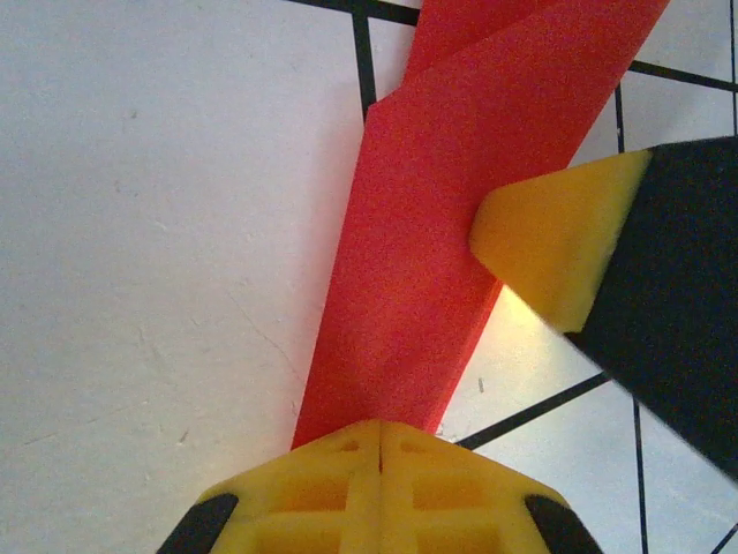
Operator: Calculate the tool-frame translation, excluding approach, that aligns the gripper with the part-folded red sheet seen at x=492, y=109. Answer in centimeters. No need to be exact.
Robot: Right: 3 centimeters, up: 6 centimeters.
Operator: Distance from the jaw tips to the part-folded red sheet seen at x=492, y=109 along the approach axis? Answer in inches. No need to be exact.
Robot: Around 2 inches.
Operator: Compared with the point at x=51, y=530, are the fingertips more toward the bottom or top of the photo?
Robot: Top.
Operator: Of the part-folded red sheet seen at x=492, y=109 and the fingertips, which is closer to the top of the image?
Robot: The part-folded red sheet seen at x=492, y=109.
